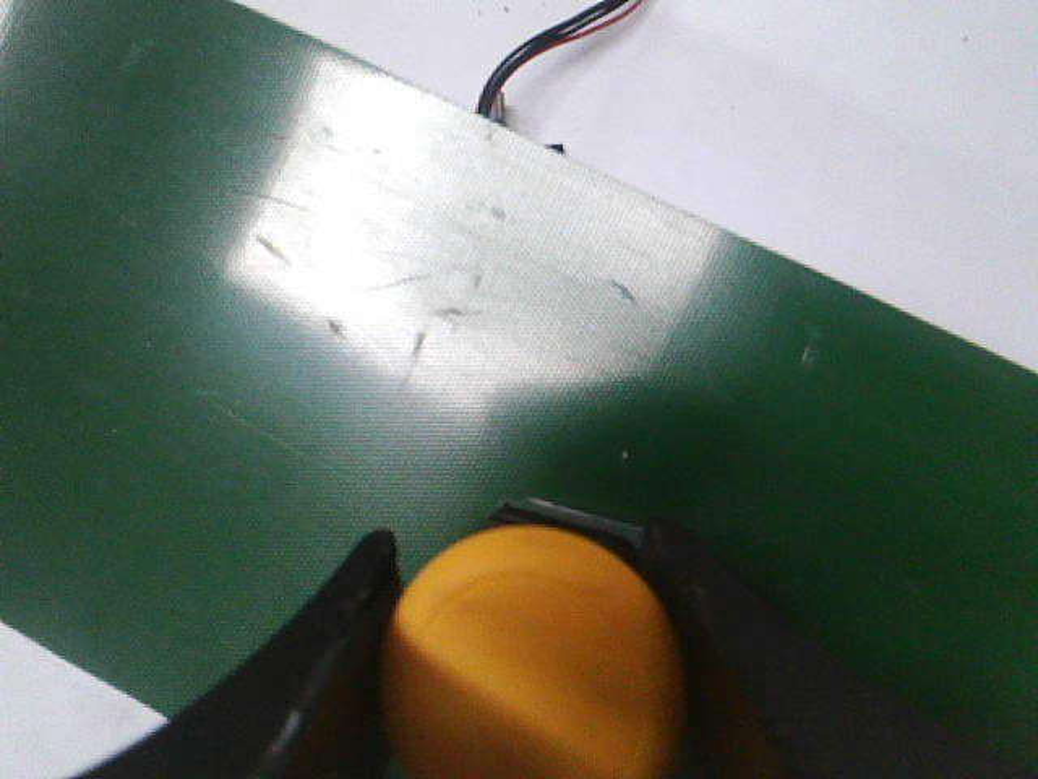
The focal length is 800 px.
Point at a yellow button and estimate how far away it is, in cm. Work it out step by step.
Location: (531, 658)
Endpoints: (385, 652), (678, 652)
Apparent size = 678 - 385 = 293 px
Physical size ~ 3.3 cm
Depth = focal length * physical size / apparent size = 800 * 3.3 / 293 = 9.0 cm
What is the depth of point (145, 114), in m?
0.184
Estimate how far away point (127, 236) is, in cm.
18.2
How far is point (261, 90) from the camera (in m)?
0.182
